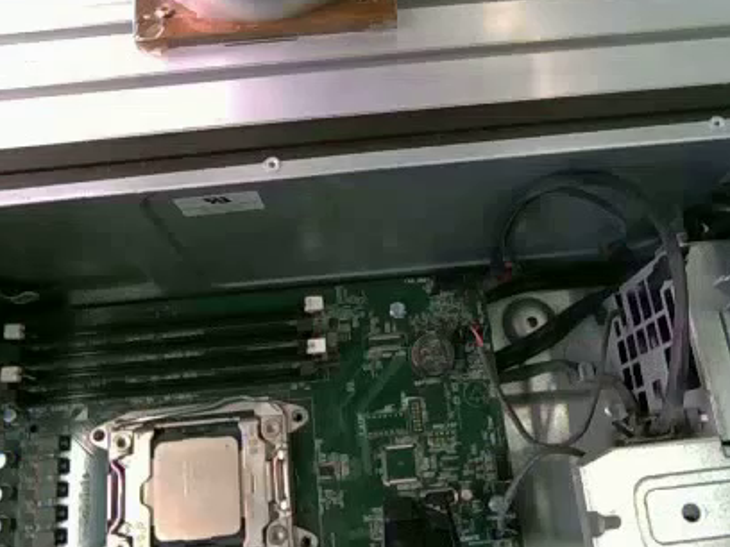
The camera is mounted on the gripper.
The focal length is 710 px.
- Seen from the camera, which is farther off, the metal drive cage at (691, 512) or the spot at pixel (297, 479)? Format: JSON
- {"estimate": "spot at pixel (297, 479)"}
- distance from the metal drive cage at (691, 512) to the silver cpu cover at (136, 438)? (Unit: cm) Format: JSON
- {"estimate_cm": 23.4}
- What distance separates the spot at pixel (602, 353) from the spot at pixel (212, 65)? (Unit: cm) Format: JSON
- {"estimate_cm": 21.5}
